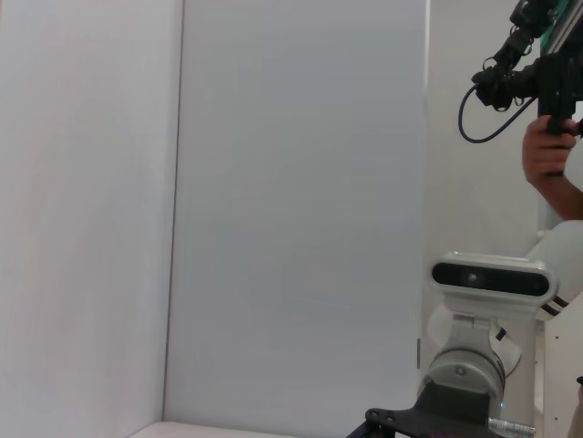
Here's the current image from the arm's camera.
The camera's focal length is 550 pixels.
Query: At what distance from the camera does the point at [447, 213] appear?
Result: Approx. 144.4 cm.
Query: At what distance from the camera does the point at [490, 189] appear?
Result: Approx. 143.7 cm.
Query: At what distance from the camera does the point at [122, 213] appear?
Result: Approx. 71.7 cm.
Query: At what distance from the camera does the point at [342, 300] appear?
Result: Approx. 79.3 cm.
